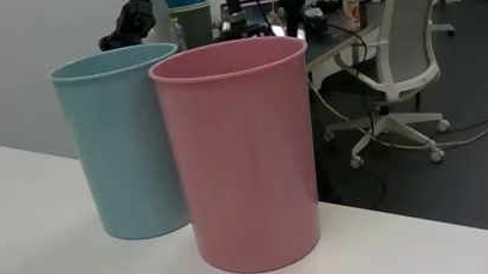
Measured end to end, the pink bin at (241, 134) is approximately 267 millimetres.
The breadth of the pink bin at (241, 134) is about 143 millimetres.
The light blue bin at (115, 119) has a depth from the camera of 540 millimetres.
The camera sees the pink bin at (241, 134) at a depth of 440 millimetres.
